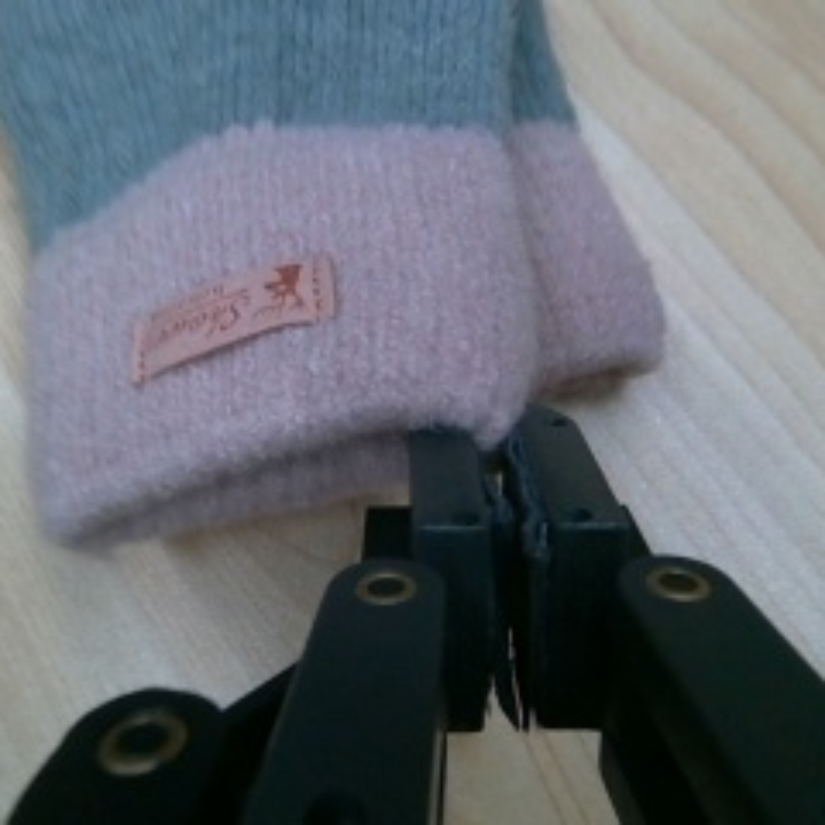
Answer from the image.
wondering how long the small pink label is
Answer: 3.4 cm
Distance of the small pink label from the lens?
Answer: 11.5 cm
